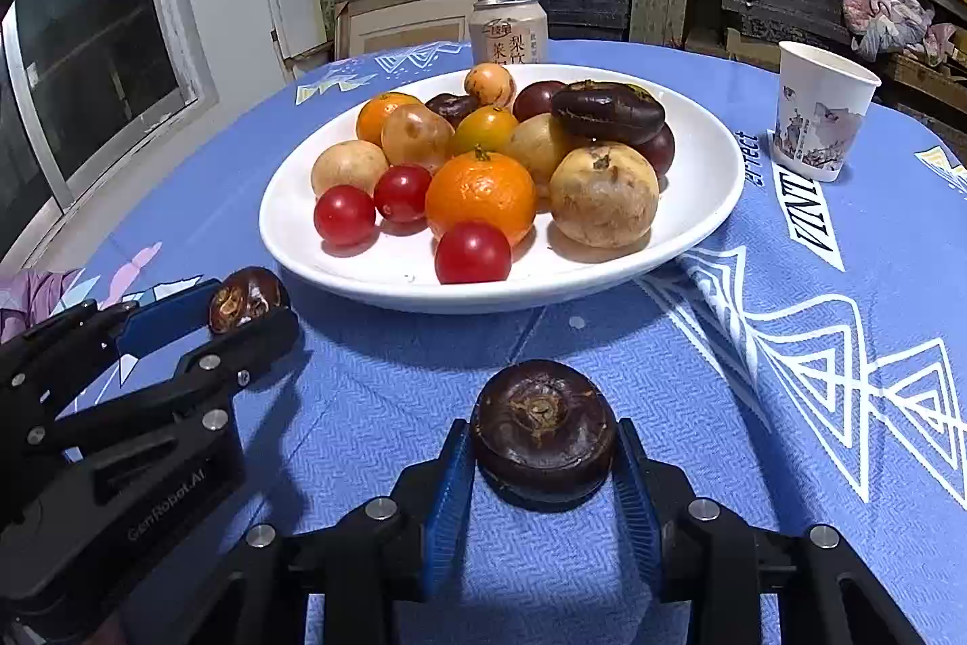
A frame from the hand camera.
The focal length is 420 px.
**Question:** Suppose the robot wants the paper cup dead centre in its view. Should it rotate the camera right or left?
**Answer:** right

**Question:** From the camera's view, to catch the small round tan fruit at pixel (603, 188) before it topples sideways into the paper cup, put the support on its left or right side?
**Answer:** right

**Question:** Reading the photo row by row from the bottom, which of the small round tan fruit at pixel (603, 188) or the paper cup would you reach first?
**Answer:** the small round tan fruit

